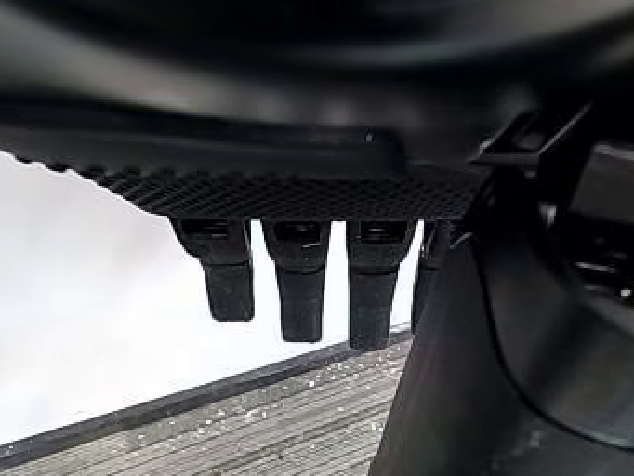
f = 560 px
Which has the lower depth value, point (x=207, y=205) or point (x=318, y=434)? Point (x=207, y=205).
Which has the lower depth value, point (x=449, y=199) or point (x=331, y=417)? Point (x=449, y=199).
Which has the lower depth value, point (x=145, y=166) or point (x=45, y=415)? Point (x=145, y=166).
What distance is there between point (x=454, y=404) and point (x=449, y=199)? 2.9 cm.
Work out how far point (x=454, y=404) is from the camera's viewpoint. 6.0 cm.
